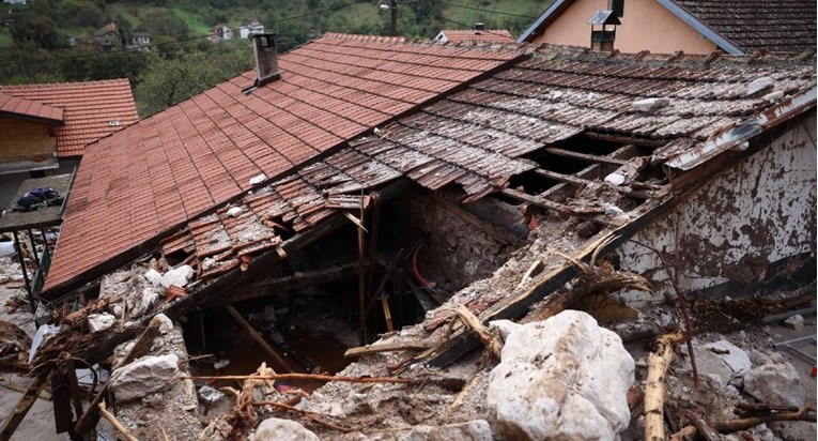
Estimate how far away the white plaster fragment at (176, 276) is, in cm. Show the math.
Edge pixels: (161, 282), (195, 271)
True size ≈ 34.5 cm
Size in the image = √((195 − 161)² + (282 − 271)²) = 36 px
Focal length ≈ 540 px
Distance from the camera = focal length × true size ÷ size in the image = 540 × 34.5 ÷ 36 = 517.5 cm
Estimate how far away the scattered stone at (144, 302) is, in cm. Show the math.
Edge pixels: (152, 287), (133, 318)
True size ≈ 32.2 cm
Size in the image = √((152 − 133)² + (318 − 287)²) = 36 px
Distance from the camera = focal length × true size ÷ size in the image = 540 × 32.2 ÷ 36 = 483.0 cm
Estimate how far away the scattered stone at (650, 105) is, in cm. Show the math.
Edge pixels: (631, 105), (669, 104)
True size ≈ 36.0 cm
Size in the image = √((669 − 631)² + (105 − 104)²) = 38 px
Distance from the camera = focal length × true size ÷ size in the image = 540 × 36.0 ÷ 38 = 511.6 cm
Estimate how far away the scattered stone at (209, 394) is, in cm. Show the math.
Edge pixels: (200, 387), (221, 399)
True size ≈ 18.1 cm
Size in the image = √((221 − 200)² + (399 − 387)²) = 24 px
Distance from the camera = focal length × true size ÷ size in the image = 540 × 18.1 ÷ 24 = 407.2 cm
